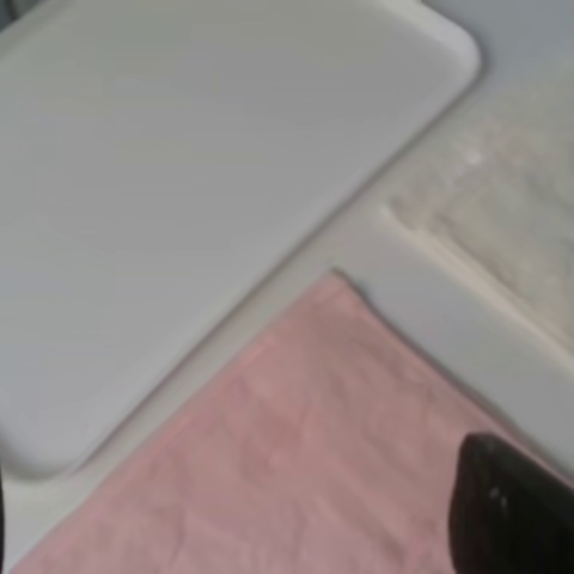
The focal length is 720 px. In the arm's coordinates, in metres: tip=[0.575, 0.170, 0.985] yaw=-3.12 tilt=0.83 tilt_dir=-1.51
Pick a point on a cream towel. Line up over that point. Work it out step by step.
Cream towel: pixel (502, 229)
Spot straight below the gripper: (229, 566)
Gap right in the image ≈ 0.154 m
Gap up in the image ≈ 0.170 m
Image right, in the arm's axes = (cos(yaw), sin(yaw)) = (cos(-3.12), sin(-3.12)) = (-1.000, -0.022)
Image up, in the arm's axes = (-sin(yaw), cos(yaw)) = (0.022, -1.000)
Move = gap right × image right + gap up × image up = 0.154 × (-1.000, -0.022) + 0.170 × (0.022, -1.000) = (-0.150, -0.173) m
Goal = tip + move = (0.575, 0.170) + (-0.150, -0.173) = (0.425, -0.003) m
Distance to move = √((-0.150)² + (-0.173)²) = 0.229 m
Lined up before moving (within 0.02 m)? 0.229 ≥ 0.02, so no
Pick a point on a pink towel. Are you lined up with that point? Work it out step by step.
Pink towel: pixel (311, 444)
Spot straight below the gripper: (229, 566)
Gap right in the image ≈ 0.042 m
Gap up in the image ≈ 0.055 m
Image right, in the arm's axes = (cos(yaw), sin(yaw)) = (cos(-3.12), sin(-3.12)) = (-1.000, -0.022)
Image up, in the arm's axes = (-sin(yaw), cos(yaw)) = (0.022, -1.000)
Move = gap right × image right + gap up × image up = 0.042 × (-1.000, -0.022) + 0.055 × (0.022, -1.000) = (-0.041, -0.056) m
Goal = tip + move = (0.575, 0.170) + (-0.041, -0.056) = (0.534, 0.114) m
Distance to move = √((-0.041)² + (-0.056)²) = 0.069 m
Lined up (within 0.02 m)? 0.069 ≥ 0.02, so no
